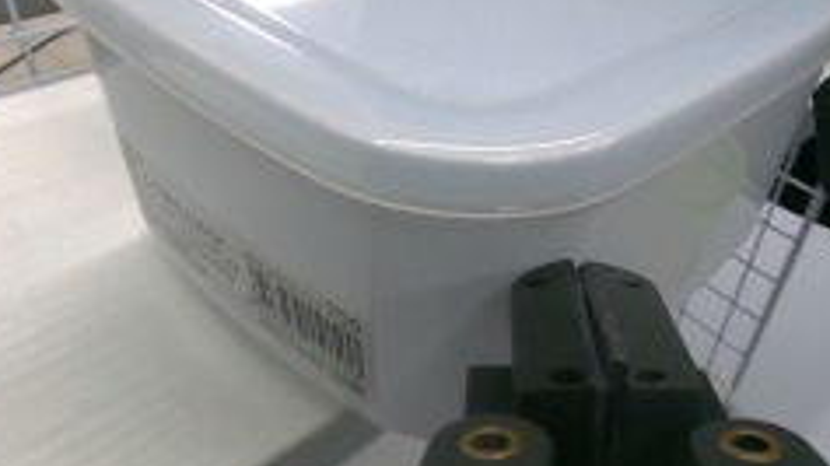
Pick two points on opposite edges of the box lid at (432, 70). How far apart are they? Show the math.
True size ~ 13.8 cm
Endpoints: (141, 70), (817, 70)
Apparent size = 817 - 141 = 676 px
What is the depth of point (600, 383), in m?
0.088
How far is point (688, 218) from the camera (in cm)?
17.5
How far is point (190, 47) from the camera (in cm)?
12.4
